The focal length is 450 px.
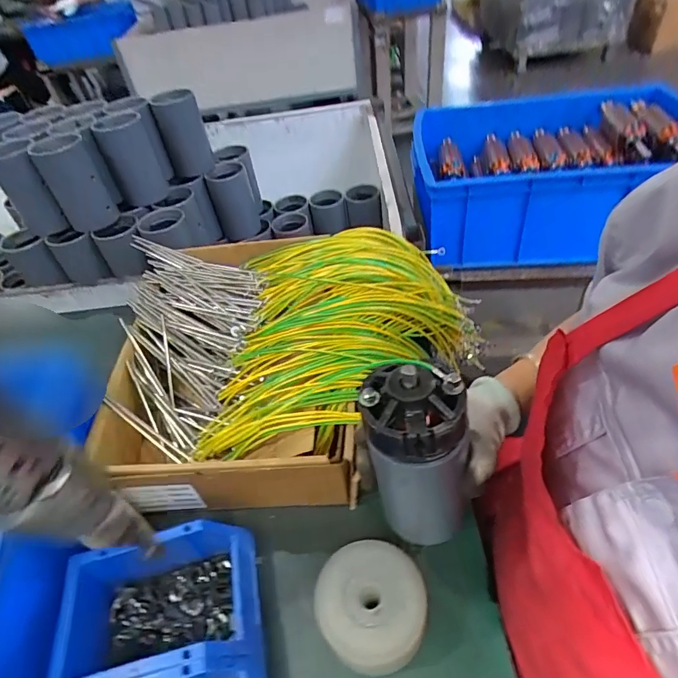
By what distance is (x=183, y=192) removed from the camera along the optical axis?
0.790 metres

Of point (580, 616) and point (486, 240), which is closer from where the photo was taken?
point (580, 616)

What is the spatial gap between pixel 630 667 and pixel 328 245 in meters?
0.523

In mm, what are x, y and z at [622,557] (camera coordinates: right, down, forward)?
(148, 114, 234)

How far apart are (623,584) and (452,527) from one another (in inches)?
6.45

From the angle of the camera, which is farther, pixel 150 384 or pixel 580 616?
pixel 150 384

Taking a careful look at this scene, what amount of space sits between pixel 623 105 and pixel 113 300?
0.971 m

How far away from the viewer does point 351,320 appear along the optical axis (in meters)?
0.513

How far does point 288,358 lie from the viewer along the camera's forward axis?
1.606 feet

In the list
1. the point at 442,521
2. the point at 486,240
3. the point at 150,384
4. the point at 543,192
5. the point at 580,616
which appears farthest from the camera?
the point at 486,240

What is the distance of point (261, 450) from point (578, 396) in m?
0.301

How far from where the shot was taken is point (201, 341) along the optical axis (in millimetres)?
570

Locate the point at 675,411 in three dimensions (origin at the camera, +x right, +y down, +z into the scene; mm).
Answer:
(158, 34, 211)

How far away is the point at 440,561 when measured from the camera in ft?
1.381

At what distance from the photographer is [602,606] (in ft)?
0.759

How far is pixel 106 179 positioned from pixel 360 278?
1.466ft

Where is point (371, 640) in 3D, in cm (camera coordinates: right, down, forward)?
(2.5, 22.8, 34.1)

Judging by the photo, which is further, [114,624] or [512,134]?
[512,134]

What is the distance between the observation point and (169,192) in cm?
79.4

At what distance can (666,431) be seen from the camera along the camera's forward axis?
0.218 metres

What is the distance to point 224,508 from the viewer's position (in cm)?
48.3

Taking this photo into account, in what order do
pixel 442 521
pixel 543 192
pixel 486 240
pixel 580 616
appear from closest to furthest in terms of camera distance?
pixel 580 616 < pixel 442 521 < pixel 543 192 < pixel 486 240

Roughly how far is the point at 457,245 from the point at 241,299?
1.266 feet
